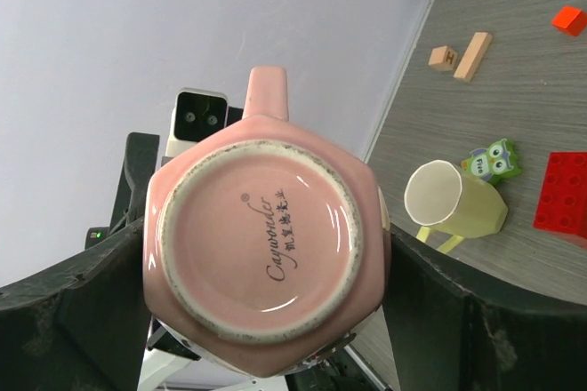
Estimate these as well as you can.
Assuming the pink mug and the pale yellow cup were identical in real size, which would cover more pixels, the pale yellow cup or the pink mug? Answer in JSON.
Answer: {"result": "the pink mug"}
To set a sponge in the opposite half of the image from the pale yellow cup, should the robot put it in the left or right half? Answer in JSON.
Answer: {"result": "left"}
If the arm was aimed at the pale yellow cup but stopped at the pink mug, on which side of its target did it miss, right or left? Answer in JSON.
Answer: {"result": "left"}
Would an on-camera flash light the pink mug more strongly than the pale yellow cup? Answer in JSON.
Answer: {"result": "yes"}
